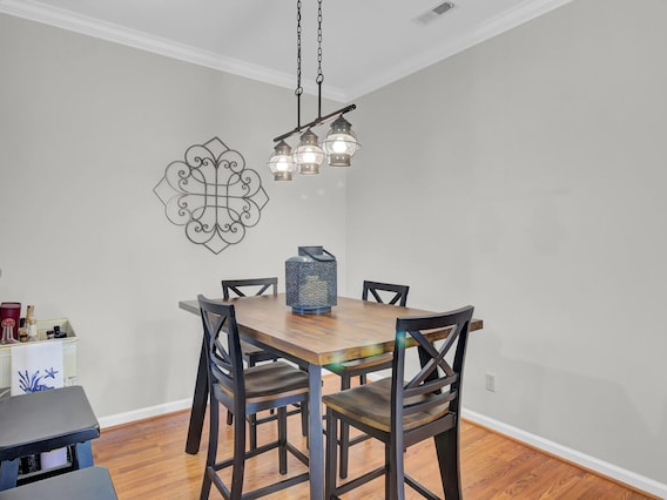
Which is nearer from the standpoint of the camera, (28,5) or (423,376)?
(423,376)

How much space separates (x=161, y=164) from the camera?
3.14 metres

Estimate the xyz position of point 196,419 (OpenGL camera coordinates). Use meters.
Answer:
(-0.81, -1.01, -2.55)

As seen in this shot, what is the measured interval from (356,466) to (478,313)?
1.27m

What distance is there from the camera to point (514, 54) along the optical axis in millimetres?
2661

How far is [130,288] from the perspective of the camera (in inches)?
119

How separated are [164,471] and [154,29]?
2814mm

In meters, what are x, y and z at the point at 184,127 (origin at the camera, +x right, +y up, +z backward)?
(-1.12, 0.93, -3.23)

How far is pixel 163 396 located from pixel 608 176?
10.6 ft

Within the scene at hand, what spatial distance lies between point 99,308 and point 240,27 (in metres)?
2.13

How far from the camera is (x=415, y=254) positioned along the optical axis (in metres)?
3.40

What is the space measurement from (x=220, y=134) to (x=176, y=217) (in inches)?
29.9

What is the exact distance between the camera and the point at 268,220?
3.68 meters

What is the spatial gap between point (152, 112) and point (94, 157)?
0.52m

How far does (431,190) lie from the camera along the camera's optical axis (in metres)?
3.25

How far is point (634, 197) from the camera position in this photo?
2131mm

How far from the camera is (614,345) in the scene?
2211 mm

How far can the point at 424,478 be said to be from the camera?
2.27 meters

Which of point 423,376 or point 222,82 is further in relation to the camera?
point 222,82

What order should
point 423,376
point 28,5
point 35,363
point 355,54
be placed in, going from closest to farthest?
point 423,376 → point 35,363 → point 28,5 → point 355,54

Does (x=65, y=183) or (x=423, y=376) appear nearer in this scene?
(x=423, y=376)

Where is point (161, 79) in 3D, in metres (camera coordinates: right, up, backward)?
(-1.25, 1.25, -3.13)

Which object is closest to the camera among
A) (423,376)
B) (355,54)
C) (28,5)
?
(423,376)
